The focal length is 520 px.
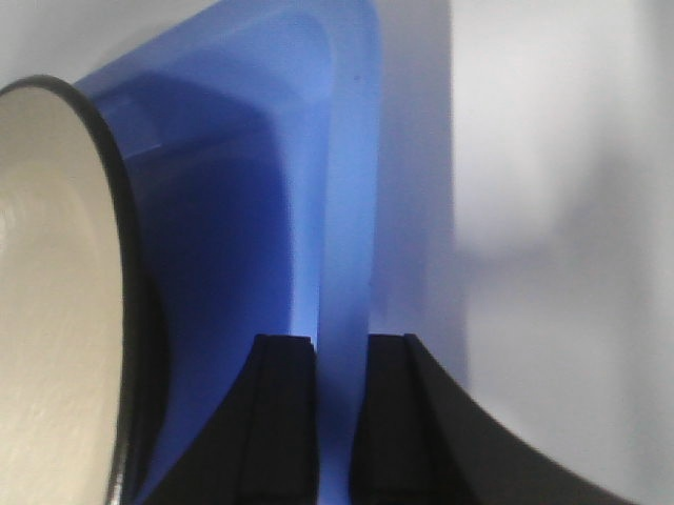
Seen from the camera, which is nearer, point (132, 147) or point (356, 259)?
point (356, 259)

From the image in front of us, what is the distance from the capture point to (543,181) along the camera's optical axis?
0.469ft

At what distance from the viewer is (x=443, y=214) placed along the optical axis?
0.160 metres

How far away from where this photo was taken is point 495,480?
2.45 inches

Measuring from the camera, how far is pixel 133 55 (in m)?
0.193

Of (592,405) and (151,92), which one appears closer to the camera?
(592,405)

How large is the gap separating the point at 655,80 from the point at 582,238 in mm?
42

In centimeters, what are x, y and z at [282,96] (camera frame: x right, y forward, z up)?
(-1.9, 19.0, 5.1)

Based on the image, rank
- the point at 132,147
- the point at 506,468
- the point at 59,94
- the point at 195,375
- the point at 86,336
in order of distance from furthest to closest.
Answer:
the point at 132,147, the point at 195,375, the point at 86,336, the point at 59,94, the point at 506,468

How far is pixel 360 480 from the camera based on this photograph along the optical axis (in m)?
0.080

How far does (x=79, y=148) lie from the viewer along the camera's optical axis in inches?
6.03

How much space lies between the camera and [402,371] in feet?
0.309

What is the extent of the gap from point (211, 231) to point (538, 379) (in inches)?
5.41

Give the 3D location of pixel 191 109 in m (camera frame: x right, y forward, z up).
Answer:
(-0.058, 0.208, 0.050)

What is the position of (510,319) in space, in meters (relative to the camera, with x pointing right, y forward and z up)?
(0.048, 0.145, -0.023)

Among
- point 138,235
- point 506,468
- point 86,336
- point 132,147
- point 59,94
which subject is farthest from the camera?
point 132,147

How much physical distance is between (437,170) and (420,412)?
0.313 ft

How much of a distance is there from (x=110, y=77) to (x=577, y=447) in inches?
7.94

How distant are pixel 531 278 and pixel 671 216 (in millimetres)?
36

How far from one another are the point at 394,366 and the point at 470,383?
0.065 m

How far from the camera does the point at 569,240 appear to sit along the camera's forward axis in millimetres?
139

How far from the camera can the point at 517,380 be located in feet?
0.463

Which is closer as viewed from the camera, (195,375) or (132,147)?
(195,375)
